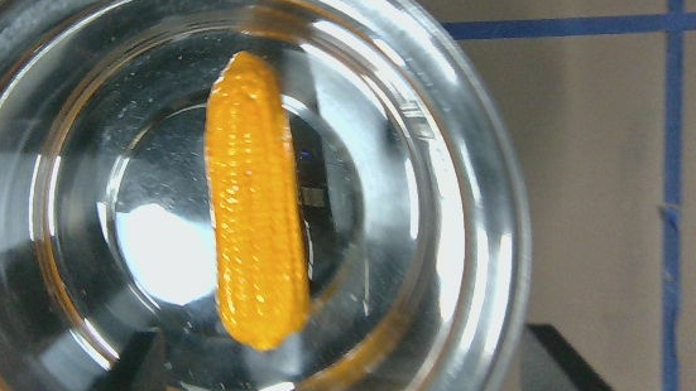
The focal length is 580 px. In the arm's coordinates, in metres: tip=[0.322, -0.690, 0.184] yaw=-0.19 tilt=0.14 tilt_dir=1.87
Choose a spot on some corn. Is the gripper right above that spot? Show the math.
Corn: at (262, 294)
Spot straight below the gripper: (337, 252)
Error right in the image ~ -0.033 m
Error up in the image ~ -0.008 m
Image right, in the arm's axes = (cos(yaw), sin(yaw)) = (cos(-0.19), sin(-0.19)) = (0.982, -0.189)
Image up, in the arm's axes = (-sin(yaw), cos(yaw)) = (0.189, 0.982)
Move = error right * image right + error up * image up = -0.033 * (0.982, -0.189) + (-0.008) * (0.189, 0.982) = (-0.034, -0.002) m
Target = tip + move = (0.322, -0.690) + (-0.034, -0.002) = (0.288, -0.692) m
Distance to move = sqrt((-0.034)**2 + (-0.002)**2) = 0.034 m
Lined up (within 0.02 m)? 0.034 >= 0.02, so no
